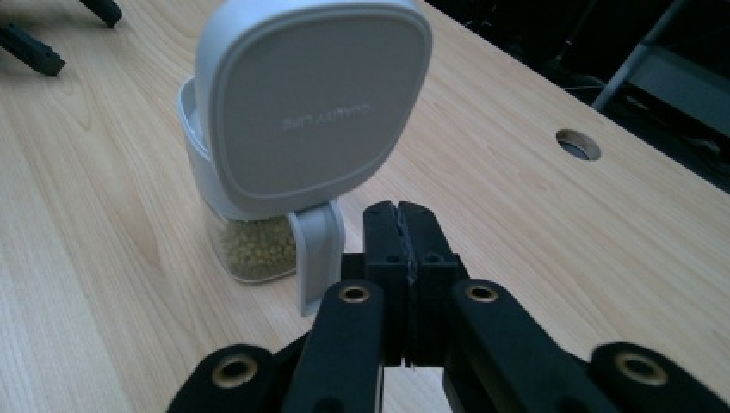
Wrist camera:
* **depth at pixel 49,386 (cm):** 18.0
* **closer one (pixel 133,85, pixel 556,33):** pixel 133,85
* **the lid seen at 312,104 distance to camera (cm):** 11.5
